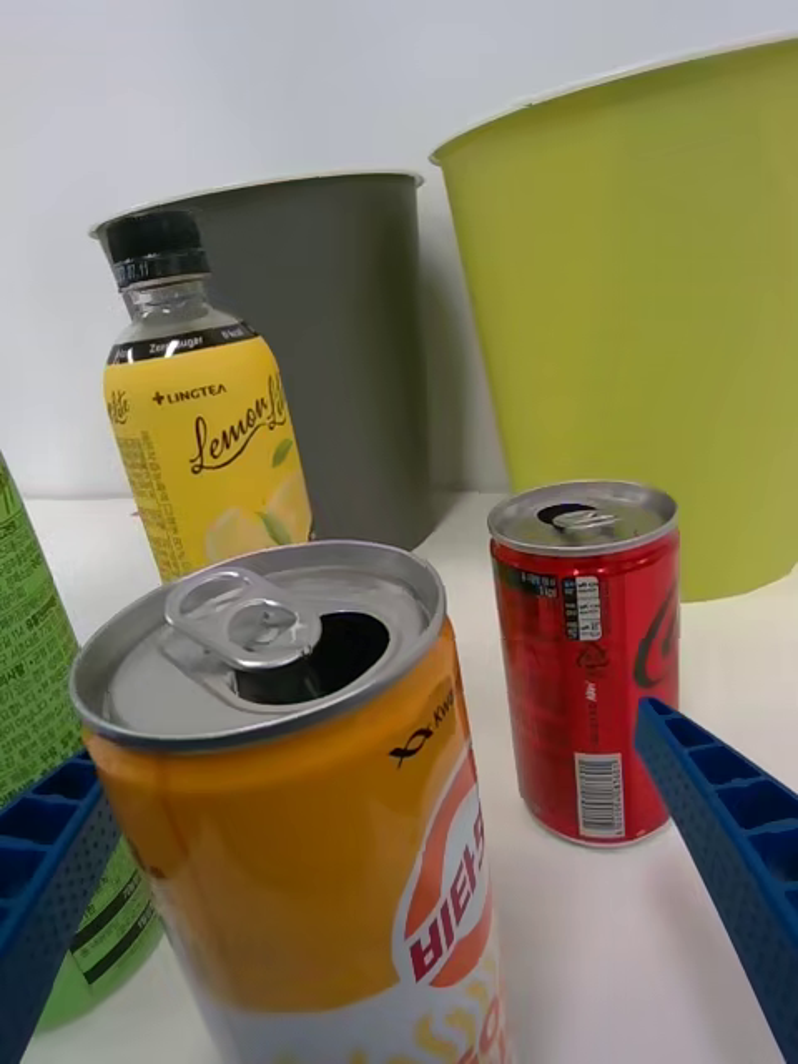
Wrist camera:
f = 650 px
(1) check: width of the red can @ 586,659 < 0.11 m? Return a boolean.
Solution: true
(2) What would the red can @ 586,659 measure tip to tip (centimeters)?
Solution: 11.2 cm
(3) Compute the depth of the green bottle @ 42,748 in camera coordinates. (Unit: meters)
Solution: 0.162 m
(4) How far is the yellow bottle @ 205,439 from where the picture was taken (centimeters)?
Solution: 21.8 cm
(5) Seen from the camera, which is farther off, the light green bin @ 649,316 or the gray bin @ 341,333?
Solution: the gray bin
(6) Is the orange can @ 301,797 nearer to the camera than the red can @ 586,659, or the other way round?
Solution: the orange can
